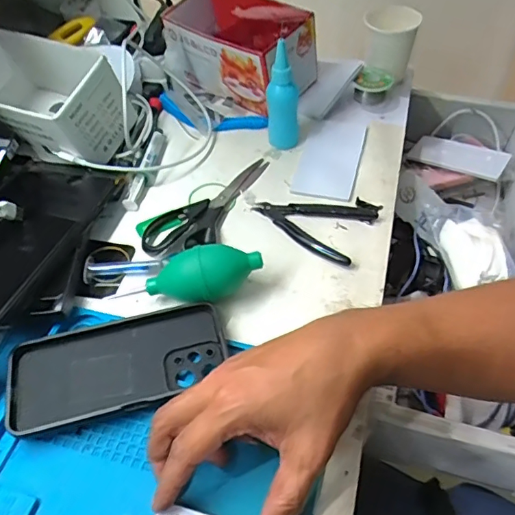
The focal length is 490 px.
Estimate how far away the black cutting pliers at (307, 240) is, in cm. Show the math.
Opposite edges: (250, 208), (350, 259)
True size across the view ≈ 11.4 cm
Apparent size = √((350 − 250)² + (259 − 208)²) = 112 px
Distance from the camera = focal length × true size / apparent size = 490 × 11.4 / 112 = 49.9 cm
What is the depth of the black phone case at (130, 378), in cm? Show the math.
Opposite edges: (5, 395), (225, 340)
True size across the view ≈ 18.5 cm
Apparent size = √((225 − 5)² + (395 − 340)²) = 227 px
Distance from the camera = focal length × true size / apparent size = 490 × 18.5 / 227 = 39.9 cm
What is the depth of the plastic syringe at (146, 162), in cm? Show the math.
Opposite edges: (164, 134), (129, 211)
True size across the view ≈ 9.7 cm
Apparent size = √((164 − 129)² + (211 − 134)²) = 85 px
Distance from the camera = focal length × true size / apparent size = 490 × 9.7 / 85 = 55.9 cm
